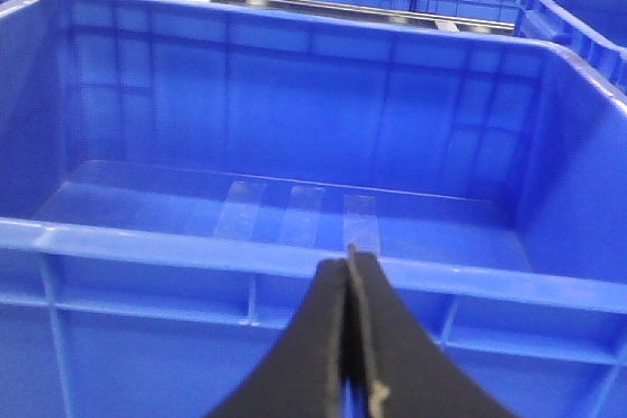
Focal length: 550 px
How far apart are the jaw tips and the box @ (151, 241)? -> 9.7 cm.
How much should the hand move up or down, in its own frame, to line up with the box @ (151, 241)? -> Down by 2.5 cm.
